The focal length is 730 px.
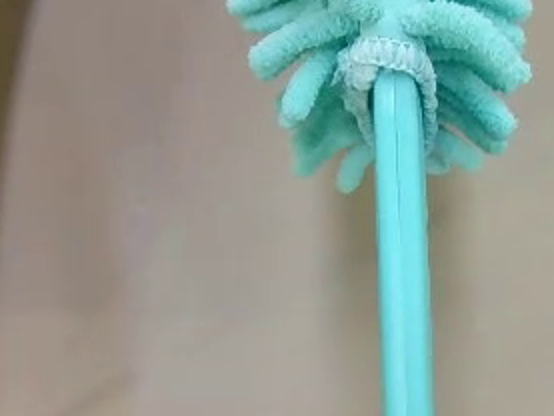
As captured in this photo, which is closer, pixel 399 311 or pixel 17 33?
pixel 399 311

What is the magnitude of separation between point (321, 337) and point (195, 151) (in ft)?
0.466

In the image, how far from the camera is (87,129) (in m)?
0.474

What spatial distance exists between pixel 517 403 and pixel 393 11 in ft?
1.055

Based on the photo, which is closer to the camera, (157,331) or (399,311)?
(399,311)

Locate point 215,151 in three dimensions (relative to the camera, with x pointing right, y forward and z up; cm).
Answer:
(-4.0, 46.0, 3.6)

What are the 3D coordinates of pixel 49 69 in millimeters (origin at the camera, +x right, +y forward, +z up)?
(-161, 491, 99)

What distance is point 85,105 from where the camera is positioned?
479mm

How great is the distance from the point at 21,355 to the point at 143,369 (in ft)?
0.273

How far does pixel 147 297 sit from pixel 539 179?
0.832 feet

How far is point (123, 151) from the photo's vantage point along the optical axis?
467 mm

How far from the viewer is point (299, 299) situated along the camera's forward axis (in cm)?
42.8

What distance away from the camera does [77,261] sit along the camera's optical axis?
0.449 meters

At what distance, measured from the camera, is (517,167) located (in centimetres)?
43.8

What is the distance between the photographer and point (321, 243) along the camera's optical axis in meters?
0.436

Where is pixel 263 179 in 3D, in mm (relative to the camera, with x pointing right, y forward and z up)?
(-9, 451, 18)

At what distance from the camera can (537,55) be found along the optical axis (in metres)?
0.458

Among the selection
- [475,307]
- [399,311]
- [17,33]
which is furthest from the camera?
[17,33]

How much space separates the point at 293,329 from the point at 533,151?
18.8 centimetres

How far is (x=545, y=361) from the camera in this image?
1.322 ft

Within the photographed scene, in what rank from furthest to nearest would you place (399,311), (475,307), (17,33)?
(17,33), (475,307), (399,311)

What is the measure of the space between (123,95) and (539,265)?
290 mm
